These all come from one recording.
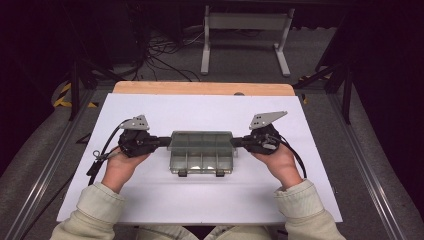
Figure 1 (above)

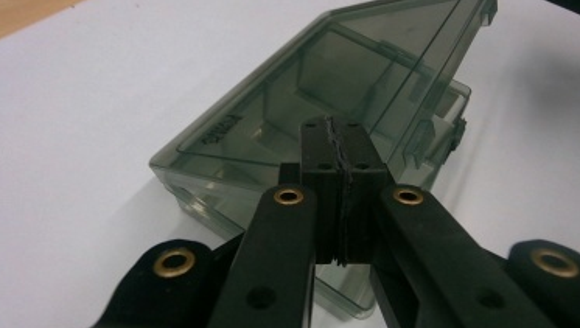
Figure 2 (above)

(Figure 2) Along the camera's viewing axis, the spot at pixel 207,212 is 208 millimeters out.
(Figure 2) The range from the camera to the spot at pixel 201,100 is 272 millimeters.
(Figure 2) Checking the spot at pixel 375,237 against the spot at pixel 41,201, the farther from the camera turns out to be the spot at pixel 41,201.
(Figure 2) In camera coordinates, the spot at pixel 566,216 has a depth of 241 millimeters.
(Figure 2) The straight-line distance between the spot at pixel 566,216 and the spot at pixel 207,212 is 258 millimeters.
